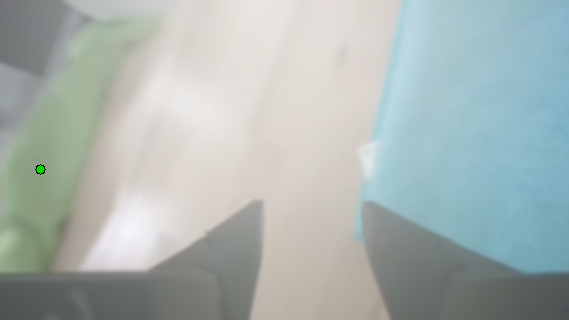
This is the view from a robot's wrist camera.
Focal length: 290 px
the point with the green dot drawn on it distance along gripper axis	142 mm
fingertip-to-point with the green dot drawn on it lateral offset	left 233 mm
